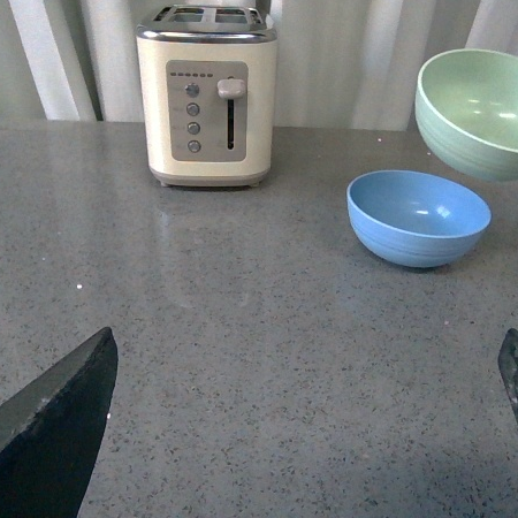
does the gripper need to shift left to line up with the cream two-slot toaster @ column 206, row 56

Yes

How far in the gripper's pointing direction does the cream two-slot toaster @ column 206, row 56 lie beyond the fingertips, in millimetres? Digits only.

421

